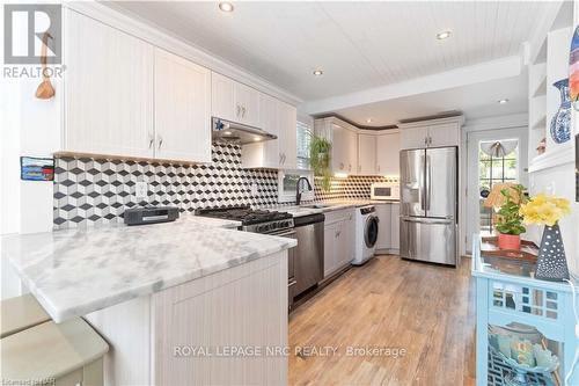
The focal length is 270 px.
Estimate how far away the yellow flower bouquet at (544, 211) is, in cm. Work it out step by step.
Opposite edges: (519, 208), (570, 211)
Real size ≈ 22.1 cm
Size in the image = sqrt((570 - 519)^2 + (211 - 208)^2) = 51 px
Distance = focal length * real size / size in the image = 270 * 22.1 / 51 = 117.0 cm
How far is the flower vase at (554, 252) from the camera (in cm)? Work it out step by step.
Opposite edges: (545, 225), (556, 281)
Real size ≈ 24.9 cm
Size in the image = sqrt((556 - 545)^2 + (281 - 225)^2) = 57 px
Distance = focal length * real size / size in the image = 270 * 24.9 / 57 = 117.9 cm
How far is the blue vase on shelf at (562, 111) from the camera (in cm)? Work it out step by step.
Opposite edges: (562, 79), (559, 144)
Real size ≈ 36.2 cm
Size in the image = sqrt((562 - 559)^2 + (144 - 79)^2) = 65 px
Distance = focal length * real size / size in the image = 270 * 36.2 / 65 = 150.4 cm
